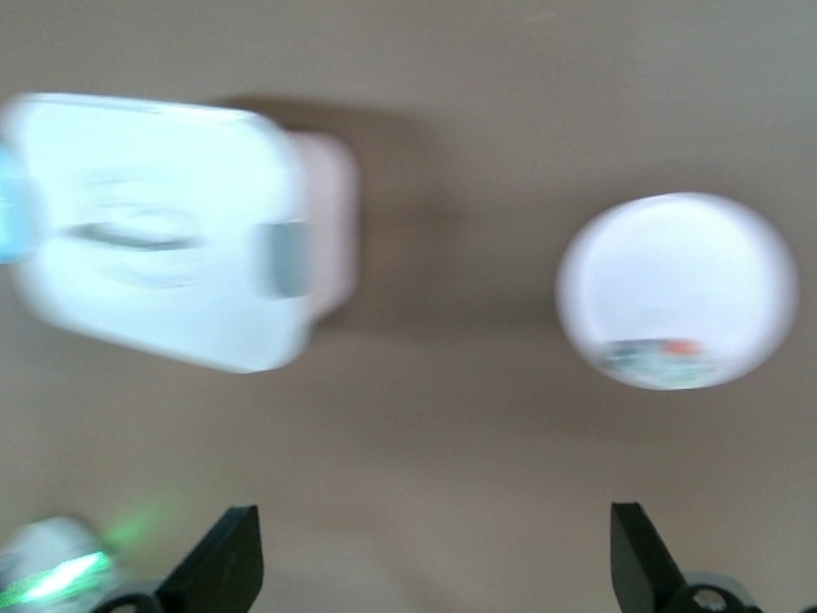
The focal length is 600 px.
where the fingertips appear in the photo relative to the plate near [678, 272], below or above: below
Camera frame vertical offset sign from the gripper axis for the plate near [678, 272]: up
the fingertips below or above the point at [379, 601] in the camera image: above
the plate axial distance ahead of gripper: 382 millimetres
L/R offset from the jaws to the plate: 199 millimetres to the right
